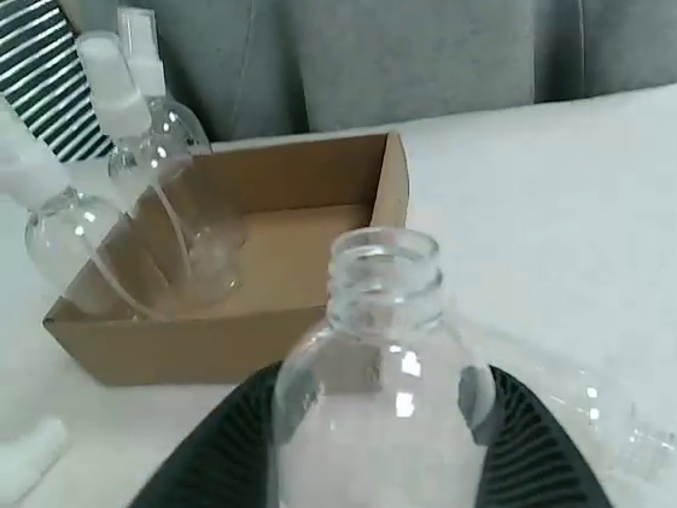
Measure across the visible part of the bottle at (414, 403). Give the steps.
True size ~ 4.6 cm
Opposite edges: (274, 403), (495, 403)
Size in the image = 495 - 274 = 221 px
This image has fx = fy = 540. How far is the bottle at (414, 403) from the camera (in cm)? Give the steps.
Depth = focal length * true size / size in the image = 540 * 4.6 / 221 = 11.2 cm
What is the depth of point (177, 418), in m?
0.256
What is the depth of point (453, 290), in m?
0.290
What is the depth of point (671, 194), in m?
0.324
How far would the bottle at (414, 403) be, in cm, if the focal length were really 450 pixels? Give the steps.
Depth = focal length * true size / size in the image = 450 * 4.6 / 221 = 9.4 cm
